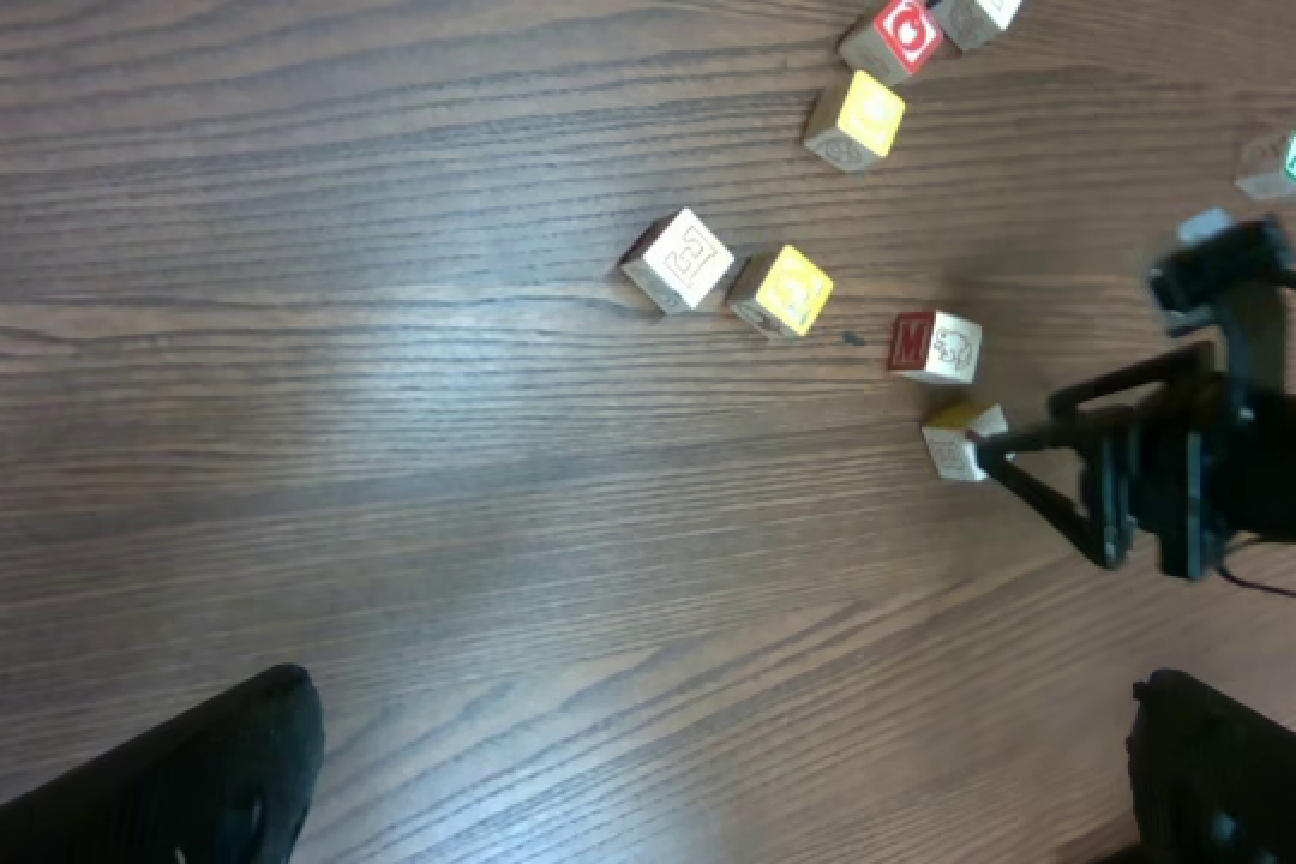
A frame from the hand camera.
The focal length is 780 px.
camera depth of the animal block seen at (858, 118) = 34.7 centimetres
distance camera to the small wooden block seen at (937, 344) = 37.2 centimetres
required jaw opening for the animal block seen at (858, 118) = 4.0 centimetres
